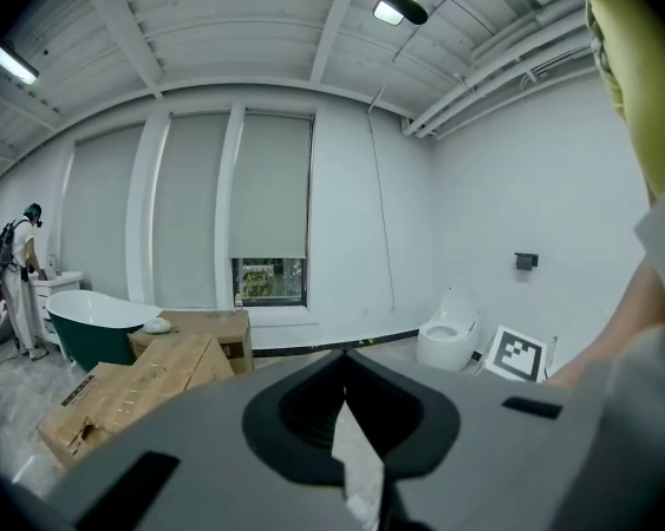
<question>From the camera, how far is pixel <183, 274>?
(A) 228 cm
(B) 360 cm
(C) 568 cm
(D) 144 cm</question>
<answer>D</answer>
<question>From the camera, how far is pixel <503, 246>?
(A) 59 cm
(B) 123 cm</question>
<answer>B</answer>
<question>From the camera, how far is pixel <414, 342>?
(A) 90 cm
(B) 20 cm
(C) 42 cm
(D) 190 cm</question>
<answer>D</answer>
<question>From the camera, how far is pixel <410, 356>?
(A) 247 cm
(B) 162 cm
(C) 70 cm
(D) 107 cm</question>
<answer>B</answer>
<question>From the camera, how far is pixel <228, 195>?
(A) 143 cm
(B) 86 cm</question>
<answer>A</answer>
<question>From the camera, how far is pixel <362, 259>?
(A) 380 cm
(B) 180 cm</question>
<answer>B</answer>
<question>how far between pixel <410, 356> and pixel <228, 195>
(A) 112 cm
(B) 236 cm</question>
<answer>B</answer>
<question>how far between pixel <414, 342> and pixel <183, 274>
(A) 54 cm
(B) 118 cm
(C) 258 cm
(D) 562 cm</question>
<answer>C</answer>
